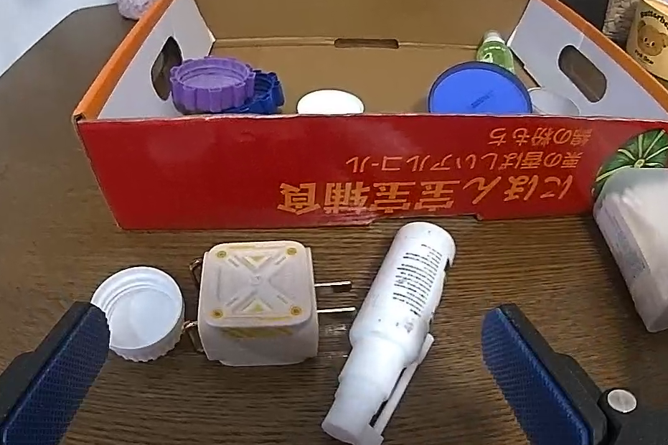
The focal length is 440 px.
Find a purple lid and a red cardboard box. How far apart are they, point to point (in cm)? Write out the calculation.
Purple lid: at (207, 85), depth ≈ 25.7 cm
Red cardboard box: at (377, 36), depth ≈ 38.1 cm
Difference in the image plane ≈ 14.6 cm
Depth difference = 38.1 − 25.7 = 12.4 cm
Distance = √(difference in the image plane² + depth difference²) = √(14.6² + 12.4²) = 19.2 cm
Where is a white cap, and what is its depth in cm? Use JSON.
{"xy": [143, 302], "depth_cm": 16.8}
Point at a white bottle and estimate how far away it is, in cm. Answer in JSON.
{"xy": [389, 337], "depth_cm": 14.5}
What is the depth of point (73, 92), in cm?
33.9
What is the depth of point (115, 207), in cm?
20.8
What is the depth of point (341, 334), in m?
0.175
